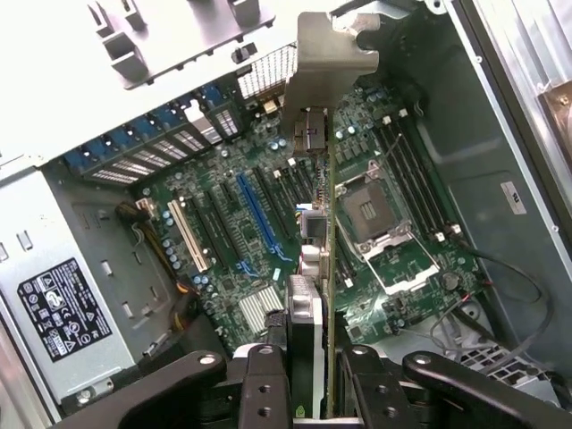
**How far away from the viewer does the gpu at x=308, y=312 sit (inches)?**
5

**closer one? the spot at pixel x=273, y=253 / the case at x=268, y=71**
case at x=268, y=71

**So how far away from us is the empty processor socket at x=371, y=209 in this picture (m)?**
0.41

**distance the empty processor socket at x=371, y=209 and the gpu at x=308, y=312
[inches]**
12

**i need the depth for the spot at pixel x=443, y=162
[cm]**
39

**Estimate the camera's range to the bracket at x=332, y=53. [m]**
0.10

